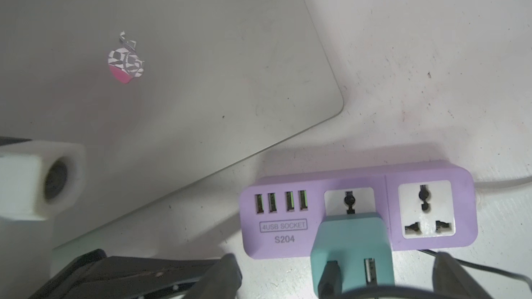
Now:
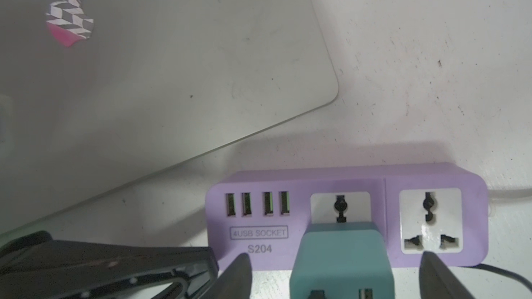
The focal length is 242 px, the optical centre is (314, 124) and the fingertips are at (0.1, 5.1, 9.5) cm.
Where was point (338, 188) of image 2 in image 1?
[347, 185]
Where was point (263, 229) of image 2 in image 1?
[286, 223]
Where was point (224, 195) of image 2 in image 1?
[254, 196]
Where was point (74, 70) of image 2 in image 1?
[130, 102]
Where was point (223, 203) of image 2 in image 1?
[253, 203]
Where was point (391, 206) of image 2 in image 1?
[392, 198]
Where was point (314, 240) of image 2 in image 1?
[329, 229]
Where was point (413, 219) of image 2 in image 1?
[411, 208]
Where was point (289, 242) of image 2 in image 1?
[308, 232]
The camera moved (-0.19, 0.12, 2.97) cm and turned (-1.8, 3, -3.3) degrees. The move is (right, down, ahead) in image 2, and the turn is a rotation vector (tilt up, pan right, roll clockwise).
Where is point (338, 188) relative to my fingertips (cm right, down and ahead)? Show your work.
In image 1: (347, 185)
Lens distortion: small
Without the rotation = (347, 185) rotated by (1.8, -3, 3.3) degrees = (331, 178)
Parallax in y = 178 - 188 = -10 px
Pixels from centre = 178 - 124 = 54 px
Depth = (focal length · move down - pixels from centre · move ahead) / parallax = (242 · 0.12 - 54 · 2.97) / (-10) = (29.04 - 160.38) / (-10) = -131.34 / (-10) = 13.1 cm
Right of the camera ≈ 1.3 cm
Down from the camera ≈ 3.2 cm
From the fingertips = (right, down, depth) - fingertips = (1.3, 3.2, 13.1) - (0.1, 5.1, 9.5) = (1.2, -1.9, 3.6) cm
Between the fingers? no
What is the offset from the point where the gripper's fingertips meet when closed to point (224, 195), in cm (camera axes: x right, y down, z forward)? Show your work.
In image 1: (254, 196)
Lens distortion: small
Without the rotation = (254, 196) rotated by (1.8, -3, 3.3) degrees = (237, 185)
Parallax in x = 237 - 224 = 13 px
Pixels from centre = 237 - 314 = -77 px
Depth = (focal length · move right - pixels from centre · move ahead) / parallax = (242 · (-0.19) - (-77) · 2.97) / 13 = (-45.98 - (-228.69)) / 13 = 182.71 / 13 = 14.1 cm
Right of the camera ≈ -5.2 cm
Down from the camera ≈ 3.9 cm
From the fingertips = (right, down, depth) - fingertips = (-5.2, 3.9, 14.1) - (0.1, 5.1, 9.5) = (-5.3, -1.2, 4.6) cm
Between the fingers? no
